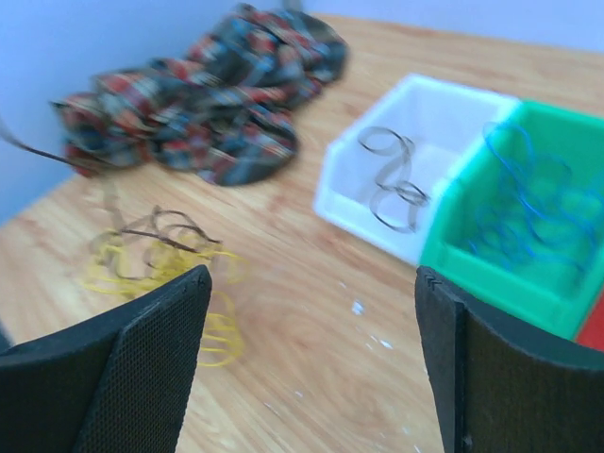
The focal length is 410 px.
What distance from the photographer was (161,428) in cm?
10.8

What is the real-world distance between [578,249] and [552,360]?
1.095 ft

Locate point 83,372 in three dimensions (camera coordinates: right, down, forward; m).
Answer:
(-0.039, 0.026, 0.075)

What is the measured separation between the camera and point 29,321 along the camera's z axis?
441 millimetres

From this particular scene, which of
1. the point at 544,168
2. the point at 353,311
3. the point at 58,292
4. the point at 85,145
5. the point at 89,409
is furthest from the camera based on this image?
the point at 85,145

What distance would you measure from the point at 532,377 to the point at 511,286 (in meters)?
0.250

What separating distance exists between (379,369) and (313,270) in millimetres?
116

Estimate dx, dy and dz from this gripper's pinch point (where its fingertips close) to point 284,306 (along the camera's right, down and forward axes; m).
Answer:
(-0.020, 0.054, 0.224)

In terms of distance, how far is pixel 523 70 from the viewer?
1.694ft

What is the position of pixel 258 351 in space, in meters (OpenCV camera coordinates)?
(-0.037, 0.107, 0.351)

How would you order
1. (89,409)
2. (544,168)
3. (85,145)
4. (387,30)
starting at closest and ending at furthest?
(89,409)
(544,168)
(85,145)
(387,30)

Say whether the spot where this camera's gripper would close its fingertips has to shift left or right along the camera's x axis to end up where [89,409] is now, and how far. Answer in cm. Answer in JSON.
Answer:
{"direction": "left", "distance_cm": 4.3}

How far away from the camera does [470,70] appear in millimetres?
545

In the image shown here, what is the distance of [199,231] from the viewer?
18.34 inches

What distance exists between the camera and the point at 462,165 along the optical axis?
12.71 inches

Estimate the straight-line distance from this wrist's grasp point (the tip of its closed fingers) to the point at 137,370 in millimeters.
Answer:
70

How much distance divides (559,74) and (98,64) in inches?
25.25

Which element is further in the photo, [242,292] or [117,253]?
[117,253]

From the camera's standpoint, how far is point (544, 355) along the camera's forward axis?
0.068m

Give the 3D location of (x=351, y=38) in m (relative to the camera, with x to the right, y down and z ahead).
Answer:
(0.086, -0.323, 0.689)

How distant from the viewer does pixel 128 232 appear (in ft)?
1.628

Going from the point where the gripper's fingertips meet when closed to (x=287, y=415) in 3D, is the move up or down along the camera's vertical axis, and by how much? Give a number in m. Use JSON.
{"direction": "down", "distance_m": 0.125}

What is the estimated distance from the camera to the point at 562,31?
1.702ft

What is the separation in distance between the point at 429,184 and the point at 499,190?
7.7 cm

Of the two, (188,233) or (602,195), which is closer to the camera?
(602,195)

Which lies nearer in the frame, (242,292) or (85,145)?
(242,292)

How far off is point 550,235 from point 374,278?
16.2 cm
